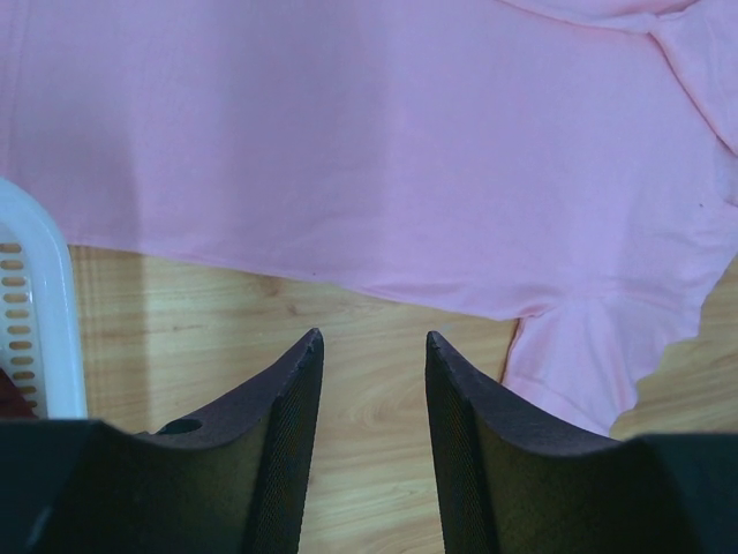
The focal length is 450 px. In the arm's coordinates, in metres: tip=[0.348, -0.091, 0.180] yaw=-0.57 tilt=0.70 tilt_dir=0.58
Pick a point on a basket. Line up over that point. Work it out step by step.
Basket: at (39, 328)
Spot straight below the gripper: (293, 255)
Error right in the picture ~ -0.114 m
Error up in the picture ~ -0.004 m
Picture right, in the arm's axes = (cos(yaw), sin(yaw)) = (cos(-0.57), sin(-0.57)) = (0.842, -0.540)
Picture up, in the arm's axes = (-sin(yaw), cos(yaw)) = (0.540, 0.842)
Move = error right * picture right + error up * picture up = -0.114 * (0.842, -0.540) + (-0.004) * (0.540, 0.842) = (-0.098, 0.058) m
Target = tip + move = (0.348, -0.091) + (-0.098, 0.058) = (0.250, -0.033) m
Distance to move = sqrt((-0.098)**2 + 0.058**2) = 0.114 m
Lined up to begin with (within 0.02 m)? 0.114 >= 0.02, so no
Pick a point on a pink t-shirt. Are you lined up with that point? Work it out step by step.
Pink t-shirt: at (490, 158)
Spot straight below the gripper: (293, 255)
Error right in the picture ~ 0.148 m
Error up in the picture ~ 0.066 m
Picture right, in the arm's axes = (cos(yaw), sin(yaw)) = (cos(-0.57), sin(-0.57)) = (0.842, -0.540)
Picture up, in the arm's axes = (-sin(yaw), cos(yaw)) = (0.540, 0.842)
Move = error right * picture right + error up * picture up = 0.148 * (0.842, -0.540) + 0.066 * (0.540, 0.842) = (0.160, -0.024) m
Target = tip + move = (0.348, -0.091) + (0.160, -0.024) = (0.508, -0.115) m
Distance to move = sqrt(0.160**2 + (-0.024)**2) = 0.162 m
Lined up (within 0.02 m)? 0.162 >= 0.02, so no
